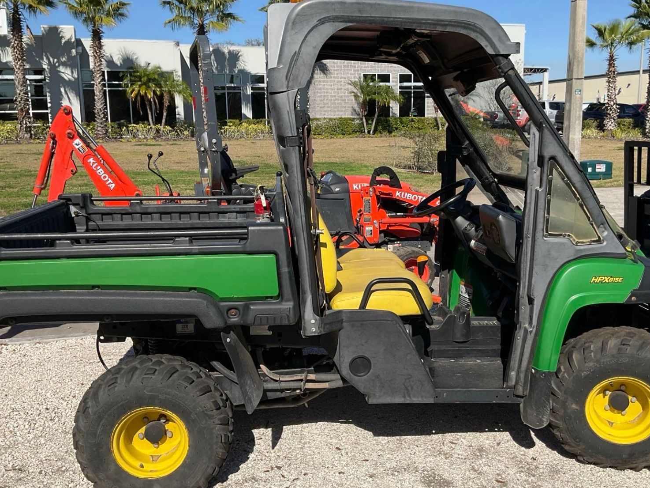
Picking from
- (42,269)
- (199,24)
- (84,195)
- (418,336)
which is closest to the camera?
(42,269)

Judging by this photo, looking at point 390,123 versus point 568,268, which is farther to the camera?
point 390,123

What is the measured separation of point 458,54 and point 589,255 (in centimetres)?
140

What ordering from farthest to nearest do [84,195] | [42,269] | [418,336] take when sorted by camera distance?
1. [84,195]
2. [418,336]
3. [42,269]

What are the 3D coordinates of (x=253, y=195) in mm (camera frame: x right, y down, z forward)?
(-563, -382, 5517)

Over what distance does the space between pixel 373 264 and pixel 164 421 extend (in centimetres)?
168

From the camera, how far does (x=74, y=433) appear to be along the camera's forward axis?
351 cm

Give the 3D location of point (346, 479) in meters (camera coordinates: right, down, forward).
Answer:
(0.12, 1.28, 3.76)

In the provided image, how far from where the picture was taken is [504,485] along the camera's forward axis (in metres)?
3.66

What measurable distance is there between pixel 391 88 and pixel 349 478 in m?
34.5

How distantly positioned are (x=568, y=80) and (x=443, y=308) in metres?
4.93

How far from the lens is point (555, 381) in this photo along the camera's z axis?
12.0ft

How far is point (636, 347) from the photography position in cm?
363

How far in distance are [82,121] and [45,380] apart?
110ft

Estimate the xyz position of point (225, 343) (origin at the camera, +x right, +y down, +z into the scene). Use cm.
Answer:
(-51, 51, 357)

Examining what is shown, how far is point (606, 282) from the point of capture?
3560 millimetres

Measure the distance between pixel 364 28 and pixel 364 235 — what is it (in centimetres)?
431

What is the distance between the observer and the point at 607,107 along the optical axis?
112ft

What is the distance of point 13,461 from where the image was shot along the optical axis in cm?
403

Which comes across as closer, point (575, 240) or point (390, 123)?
point (575, 240)

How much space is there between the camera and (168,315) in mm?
3443

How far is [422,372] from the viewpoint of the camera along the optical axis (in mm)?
3660
